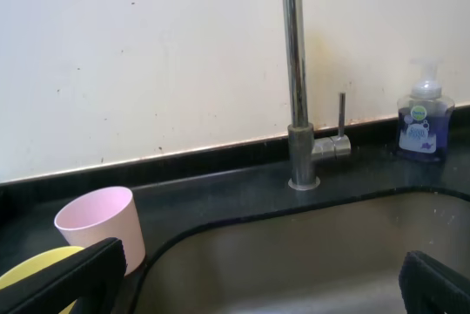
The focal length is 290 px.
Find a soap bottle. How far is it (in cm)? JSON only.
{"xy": [425, 107], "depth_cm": 45.6}
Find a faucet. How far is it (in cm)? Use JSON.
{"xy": [311, 151], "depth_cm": 42.4}
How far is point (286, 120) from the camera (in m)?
0.515
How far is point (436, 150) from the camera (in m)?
0.468
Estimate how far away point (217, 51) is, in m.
0.456
